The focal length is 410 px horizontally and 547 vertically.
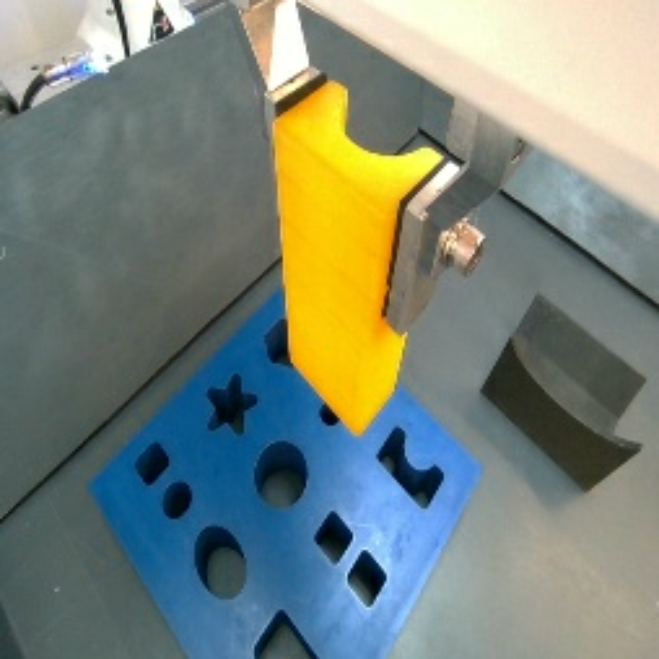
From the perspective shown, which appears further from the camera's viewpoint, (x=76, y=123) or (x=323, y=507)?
(x=76, y=123)

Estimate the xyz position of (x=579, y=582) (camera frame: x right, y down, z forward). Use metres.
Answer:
(0.218, 0.166, 0.354)

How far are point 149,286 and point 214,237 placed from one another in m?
0.080

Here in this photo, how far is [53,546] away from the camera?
13.33 inches

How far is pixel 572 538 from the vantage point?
37.1 cm

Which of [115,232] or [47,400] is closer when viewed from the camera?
[47,400]

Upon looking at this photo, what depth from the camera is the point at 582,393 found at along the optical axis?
0.436m

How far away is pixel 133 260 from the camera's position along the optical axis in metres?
0.391

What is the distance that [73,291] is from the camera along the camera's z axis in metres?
0.355

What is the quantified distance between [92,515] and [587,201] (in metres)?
0.667

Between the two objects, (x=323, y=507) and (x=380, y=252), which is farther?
(x=323, y=507)

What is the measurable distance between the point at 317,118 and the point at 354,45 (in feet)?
1.401

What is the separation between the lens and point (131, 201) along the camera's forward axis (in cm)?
38.4

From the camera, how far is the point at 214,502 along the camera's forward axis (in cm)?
31.6

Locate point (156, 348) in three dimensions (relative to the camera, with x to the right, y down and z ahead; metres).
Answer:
(-0.176, 0.015, 0.411)

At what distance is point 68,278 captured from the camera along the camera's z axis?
0.351 meters

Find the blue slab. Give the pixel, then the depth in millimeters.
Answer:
[426, 517], 321 millimeters

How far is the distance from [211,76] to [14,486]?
0.342 meters
